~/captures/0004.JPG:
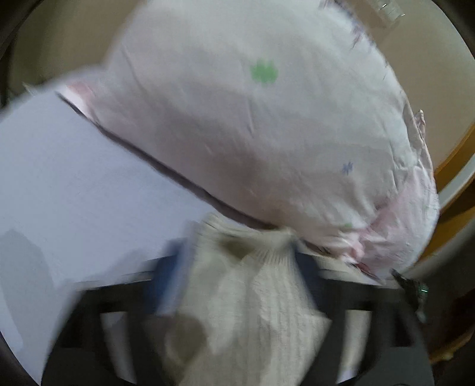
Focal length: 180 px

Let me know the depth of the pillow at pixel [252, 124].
13.6 cm
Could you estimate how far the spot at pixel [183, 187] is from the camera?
17.4 cm
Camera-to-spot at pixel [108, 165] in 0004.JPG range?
13.3 cm
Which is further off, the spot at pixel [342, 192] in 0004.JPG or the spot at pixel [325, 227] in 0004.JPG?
the spot at pixel [325, 227] in 0004.JPG
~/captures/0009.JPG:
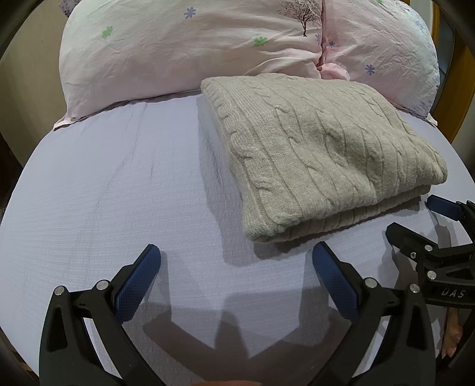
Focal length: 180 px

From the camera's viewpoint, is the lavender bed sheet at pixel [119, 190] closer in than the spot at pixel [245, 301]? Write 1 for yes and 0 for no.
0
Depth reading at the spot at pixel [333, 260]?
8.0 cm
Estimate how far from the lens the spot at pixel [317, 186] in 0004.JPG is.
17.5 cm
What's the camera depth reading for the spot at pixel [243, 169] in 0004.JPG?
15.9 cm
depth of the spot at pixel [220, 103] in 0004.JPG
12.6 cm
